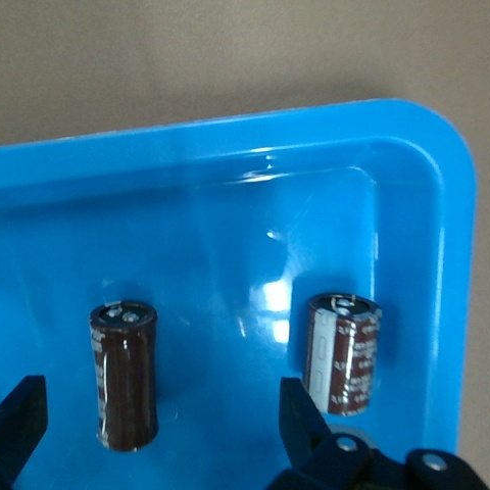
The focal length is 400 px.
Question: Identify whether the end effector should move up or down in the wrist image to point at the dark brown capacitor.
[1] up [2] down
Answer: 1

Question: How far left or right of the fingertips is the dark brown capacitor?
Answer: Left 1.5cm.

